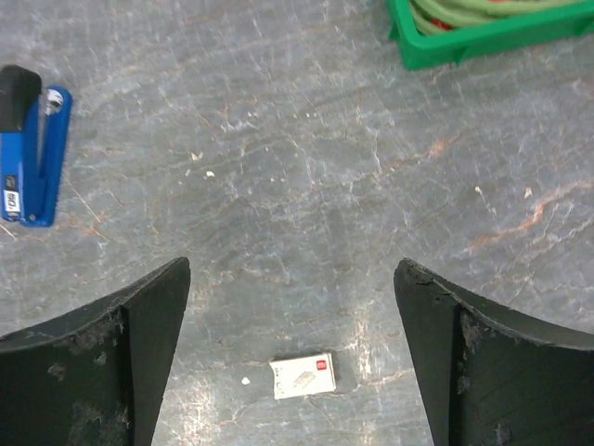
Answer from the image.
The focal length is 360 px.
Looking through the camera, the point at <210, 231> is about 362 millimetres away.
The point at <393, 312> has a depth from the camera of 340 millimetres.
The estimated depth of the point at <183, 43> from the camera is 398 millimetres.
